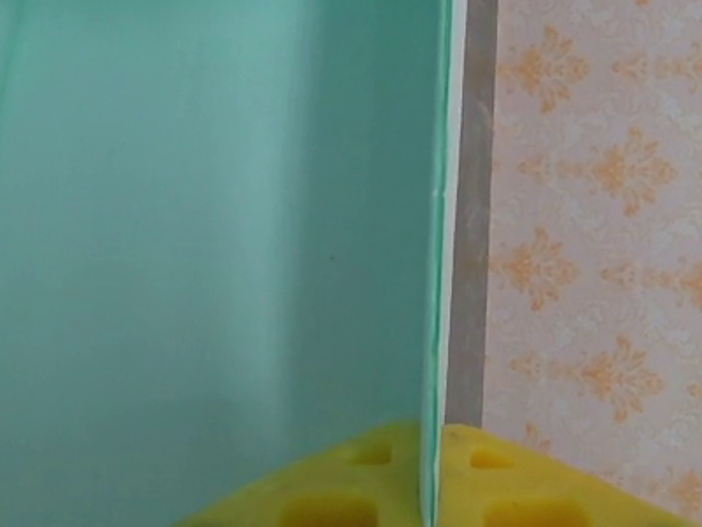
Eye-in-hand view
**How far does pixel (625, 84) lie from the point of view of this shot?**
436 millimeters

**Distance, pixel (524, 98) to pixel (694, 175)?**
127 millimeters

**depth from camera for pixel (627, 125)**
439 millimeters

